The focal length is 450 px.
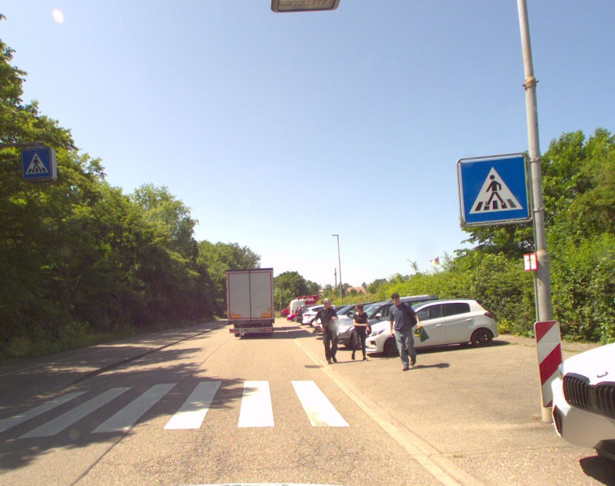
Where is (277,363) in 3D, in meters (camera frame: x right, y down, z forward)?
(-0.93, 3.51, 12.92)

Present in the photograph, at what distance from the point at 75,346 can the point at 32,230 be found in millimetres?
6098

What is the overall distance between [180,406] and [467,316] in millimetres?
9301

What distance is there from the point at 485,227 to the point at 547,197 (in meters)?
3.59

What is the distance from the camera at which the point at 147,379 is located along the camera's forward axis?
10.3 meters

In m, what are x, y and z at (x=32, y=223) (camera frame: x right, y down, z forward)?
(-12.09, -0.89, 18.54)

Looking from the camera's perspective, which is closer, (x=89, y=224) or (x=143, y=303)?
(x=89, y=224)

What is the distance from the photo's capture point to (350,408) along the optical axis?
685cm

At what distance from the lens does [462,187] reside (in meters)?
5.64

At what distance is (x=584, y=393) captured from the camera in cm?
367

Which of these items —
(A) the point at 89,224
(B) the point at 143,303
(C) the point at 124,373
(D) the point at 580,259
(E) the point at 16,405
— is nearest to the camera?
(E) the point at 16,405

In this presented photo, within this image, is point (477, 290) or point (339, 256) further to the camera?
point (339, 256)

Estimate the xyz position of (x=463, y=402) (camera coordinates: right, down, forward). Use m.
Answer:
(2.28, 2.37, 6.78)

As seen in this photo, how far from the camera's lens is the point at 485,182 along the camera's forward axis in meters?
5.96

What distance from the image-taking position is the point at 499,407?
6.24m

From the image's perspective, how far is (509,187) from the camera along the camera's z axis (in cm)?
594

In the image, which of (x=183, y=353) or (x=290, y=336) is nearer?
(x=183, y=353)

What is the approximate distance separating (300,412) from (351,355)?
308 inches

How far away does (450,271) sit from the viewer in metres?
23.5

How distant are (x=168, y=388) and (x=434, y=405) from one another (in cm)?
520

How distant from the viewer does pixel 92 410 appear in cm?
679

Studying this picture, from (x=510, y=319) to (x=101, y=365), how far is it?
1367cm

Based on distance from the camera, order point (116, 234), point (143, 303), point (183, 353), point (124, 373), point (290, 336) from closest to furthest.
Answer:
point (124, 373)
point (183, 353)
point (290, 336)
point (143, 303)
point (116, 234)
